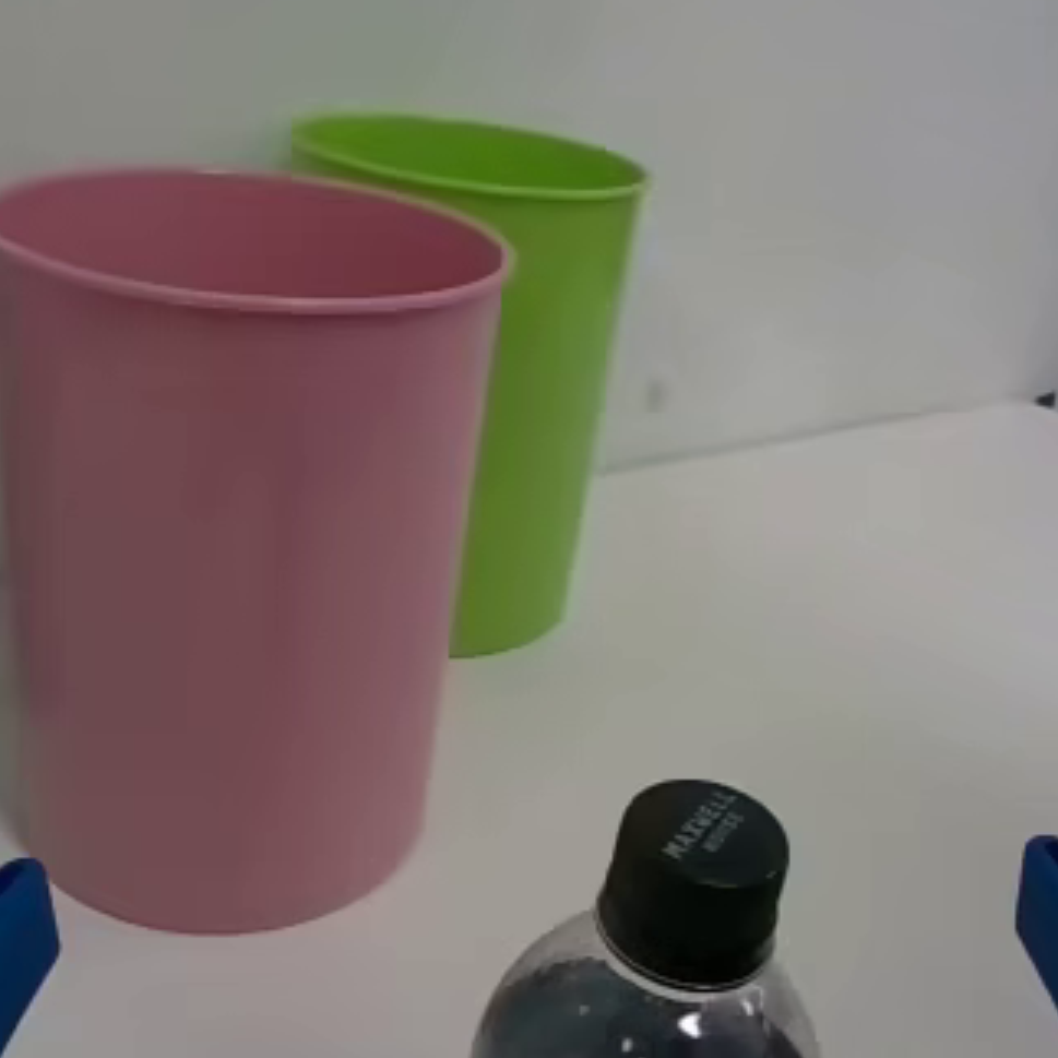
Q: Which one's further back, the lime green bin at [532, 371] or the pink bin at [237, 535]?
A: lime green bin
Q: Determine the physical width of the pink bin at [237, 535]. In centimetres, please. Just the number.
A: 14.3
Q: I'm curious how long the pink bin at [237, 535] is. In centimetres, please. Just the number.
A: 27.0
